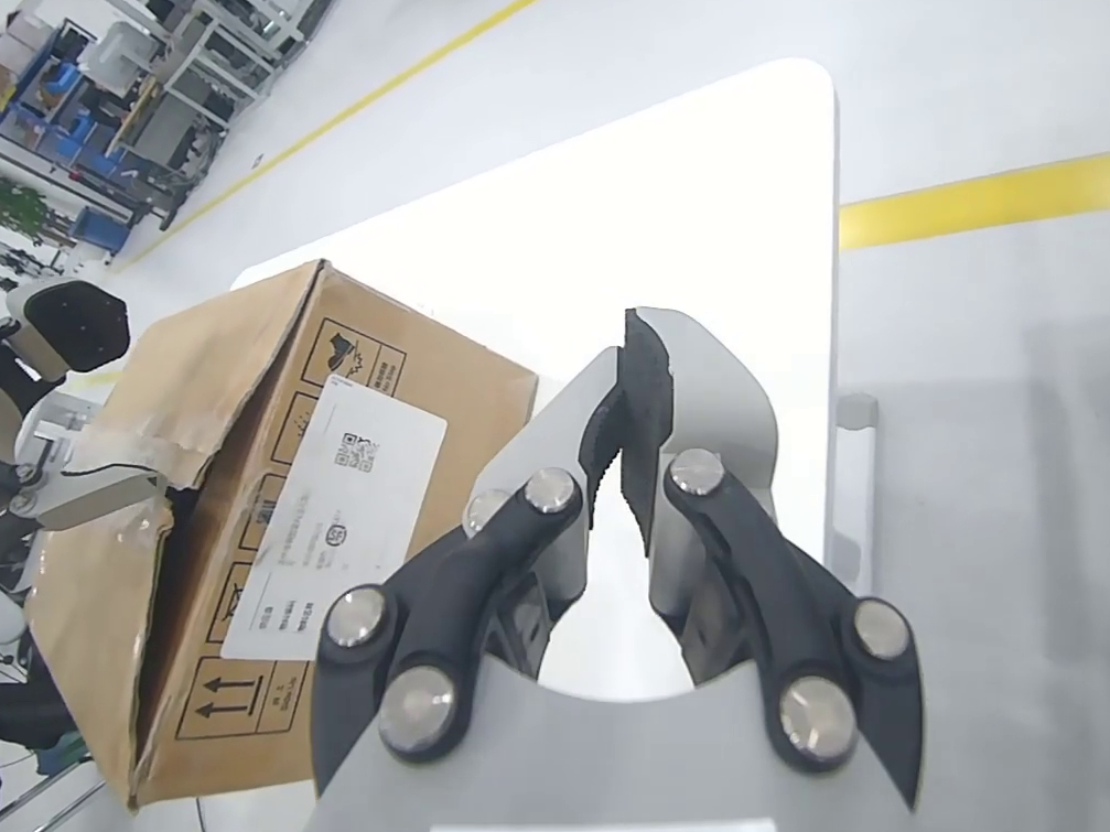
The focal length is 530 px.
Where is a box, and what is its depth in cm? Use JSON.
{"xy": [133, 600], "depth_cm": 22.1}
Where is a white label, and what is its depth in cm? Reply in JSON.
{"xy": [338, 530], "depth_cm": 26.6}
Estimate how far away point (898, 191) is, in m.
0.942
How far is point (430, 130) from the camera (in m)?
2.149
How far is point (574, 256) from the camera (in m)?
0.403
